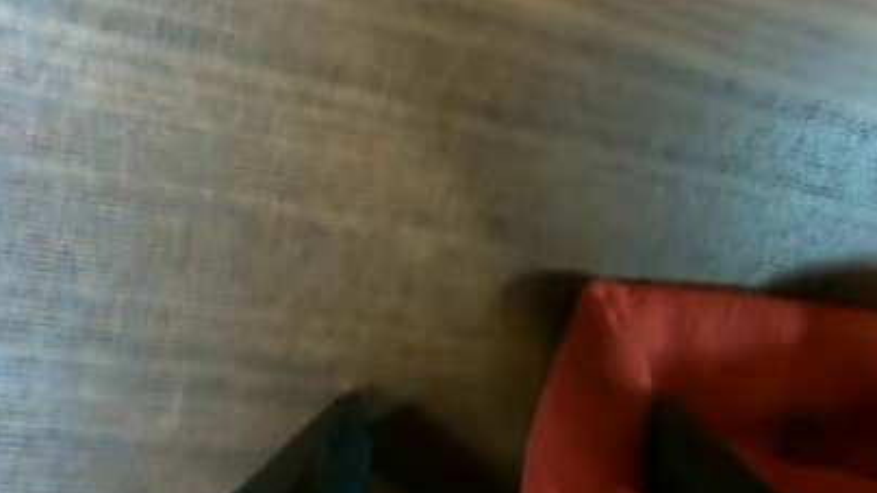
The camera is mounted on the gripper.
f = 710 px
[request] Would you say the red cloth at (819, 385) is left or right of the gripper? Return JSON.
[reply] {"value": "right"}
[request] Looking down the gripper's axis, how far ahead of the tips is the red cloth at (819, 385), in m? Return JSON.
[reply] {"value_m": 0.016}
